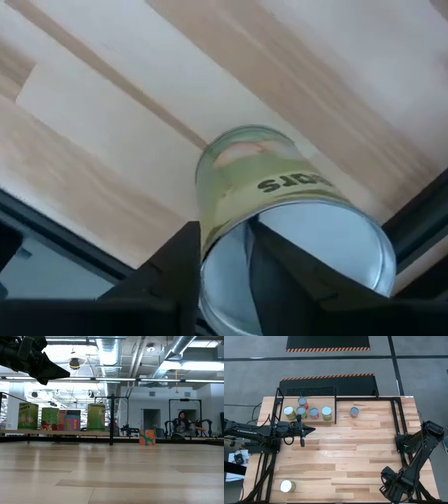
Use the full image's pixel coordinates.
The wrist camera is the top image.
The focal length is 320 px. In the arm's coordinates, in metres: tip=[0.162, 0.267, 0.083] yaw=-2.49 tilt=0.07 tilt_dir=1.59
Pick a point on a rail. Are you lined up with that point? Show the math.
Rail: at (444, 200)
Spot straight below the gripper: (225, 236)
Offset right in the image ~ 0.136 m
Offset up in the image ~ -0.027 m, ignoring height (the point only appears above the landing spot because of the viewpoint)
Image right, in the arm's axes = (cos(yaw), sin(yaw)) = (cos(-2.49), sin(-2.49)) = (-0.795, -0.606)
Image up, in the arm's axes = (-sin(yaw), cos(yaw)) = (0.606, -0.795)
Move = offset right * image right + offset up * image up = 0.136 * (-0.795, -0.606) + (-0.027) * (0.606, -0.795) = (-0.124, -0.061) m
New position = tip + move = (0.162, 0.267) + (-0.124, -0.061) = (0.038, 0.206) m
Distance to move = sqrt((-0.124)**2 + (-0.061)**2) = 0.138 m
Lined up (within 0.02 m)? 0.138 >= 0.02, so no
